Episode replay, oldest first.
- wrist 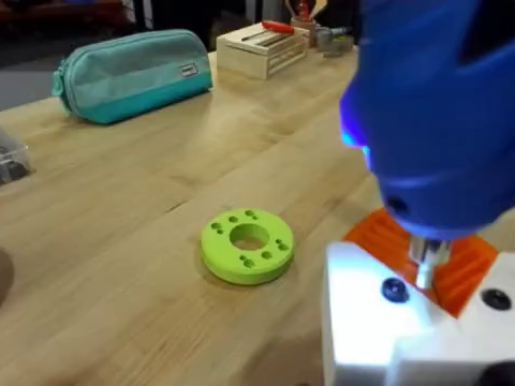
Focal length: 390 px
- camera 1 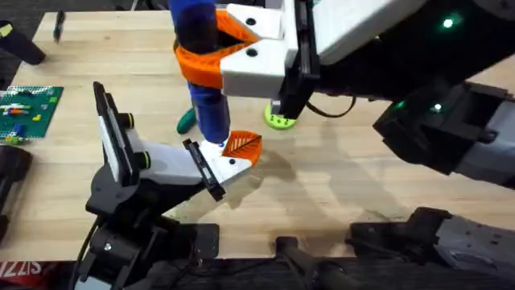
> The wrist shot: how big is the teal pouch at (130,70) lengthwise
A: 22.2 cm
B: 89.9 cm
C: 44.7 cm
A
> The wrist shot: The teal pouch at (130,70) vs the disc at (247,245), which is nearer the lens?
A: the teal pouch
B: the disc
B
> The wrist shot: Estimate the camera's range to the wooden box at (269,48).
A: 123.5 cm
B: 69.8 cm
B
